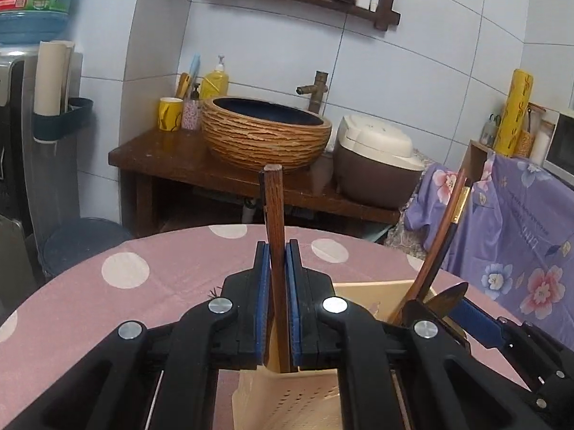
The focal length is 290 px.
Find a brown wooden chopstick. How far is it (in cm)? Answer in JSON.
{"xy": [275, 217], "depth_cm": 11.3}
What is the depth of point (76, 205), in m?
0.80
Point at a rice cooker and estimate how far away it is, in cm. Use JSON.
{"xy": [377, 160], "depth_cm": 63.6}
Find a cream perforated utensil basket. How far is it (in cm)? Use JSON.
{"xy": [296, 413], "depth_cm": 14.3}
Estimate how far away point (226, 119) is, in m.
0.70
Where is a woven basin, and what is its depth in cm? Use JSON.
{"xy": [265, 136], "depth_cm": 68.8}
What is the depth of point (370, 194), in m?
0.69
